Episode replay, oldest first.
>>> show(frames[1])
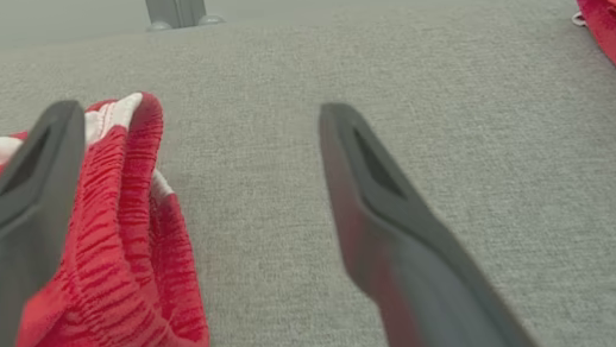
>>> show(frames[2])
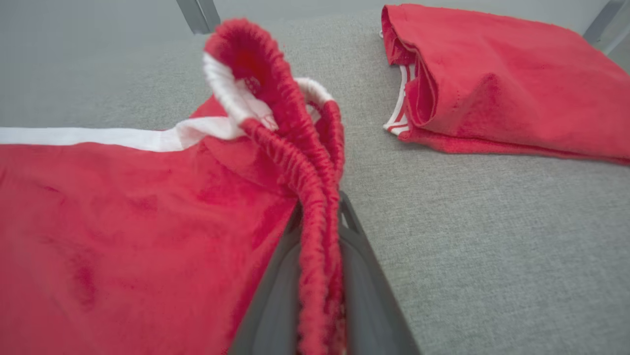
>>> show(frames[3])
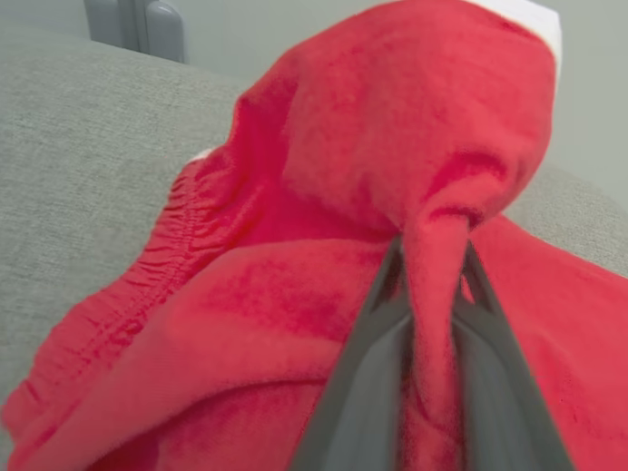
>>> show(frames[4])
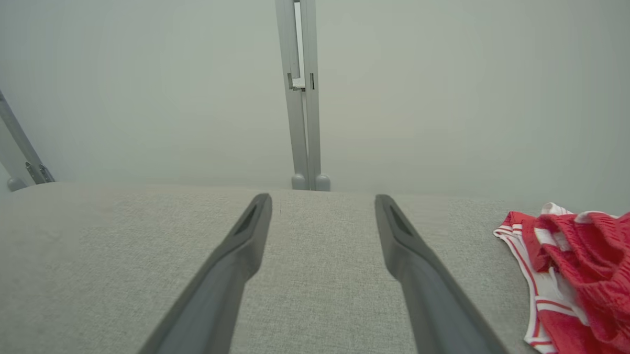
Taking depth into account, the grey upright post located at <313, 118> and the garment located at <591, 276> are 54.5 cm apart.
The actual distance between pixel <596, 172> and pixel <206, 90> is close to 94.9 cm.
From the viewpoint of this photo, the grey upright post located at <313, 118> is 63.9 cm away.
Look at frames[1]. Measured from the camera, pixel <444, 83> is 33.4 cm away.
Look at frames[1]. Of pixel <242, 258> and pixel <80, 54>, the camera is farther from pixel <80, 54>.
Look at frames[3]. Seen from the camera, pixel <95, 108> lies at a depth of 26.7 cm.
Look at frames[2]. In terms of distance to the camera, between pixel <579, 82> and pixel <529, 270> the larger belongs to pixel <579, 82>.
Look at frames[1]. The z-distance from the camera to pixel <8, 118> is 33.1 cm.
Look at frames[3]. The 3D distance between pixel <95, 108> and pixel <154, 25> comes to 36.6 cm.
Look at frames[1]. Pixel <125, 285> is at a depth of 16.4 cm.
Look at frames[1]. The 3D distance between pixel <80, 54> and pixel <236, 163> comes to 18.5 cm.
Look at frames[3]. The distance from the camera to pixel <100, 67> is 29.2 cm.
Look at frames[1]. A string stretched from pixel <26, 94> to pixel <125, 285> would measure 24.2 cm.
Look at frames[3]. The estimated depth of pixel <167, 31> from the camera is 57.8 cm.
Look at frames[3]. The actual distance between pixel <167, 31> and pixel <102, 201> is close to 42.8 cm.
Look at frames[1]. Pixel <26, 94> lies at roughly 35.3 cm from the camera.
